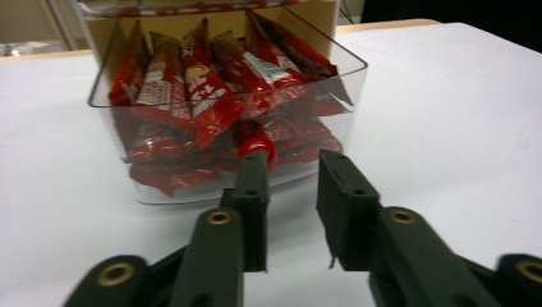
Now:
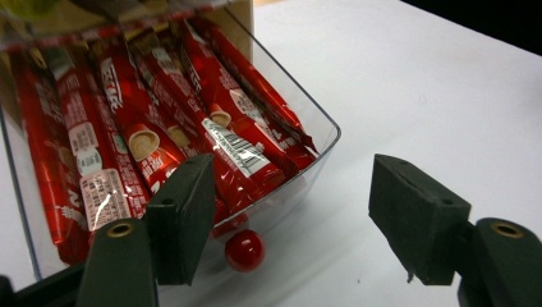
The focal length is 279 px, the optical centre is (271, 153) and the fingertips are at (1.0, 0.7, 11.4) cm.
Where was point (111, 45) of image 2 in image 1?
[197, 29]
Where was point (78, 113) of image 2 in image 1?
[160, 58]
